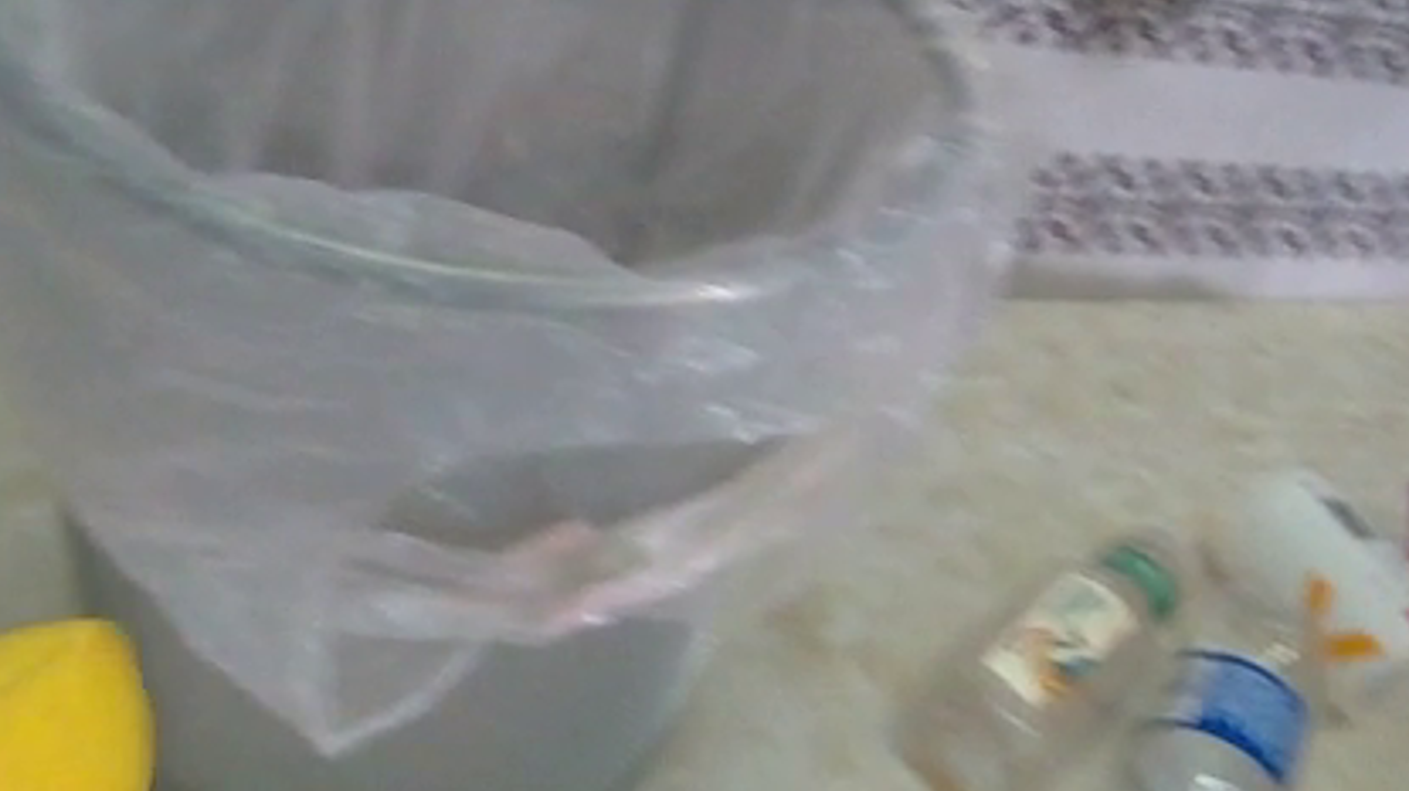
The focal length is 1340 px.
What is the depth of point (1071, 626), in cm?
52.3
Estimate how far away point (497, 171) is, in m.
0.516
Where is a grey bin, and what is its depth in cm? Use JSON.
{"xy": [697, 259], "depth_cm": 27.1}
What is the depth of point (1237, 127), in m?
0.790
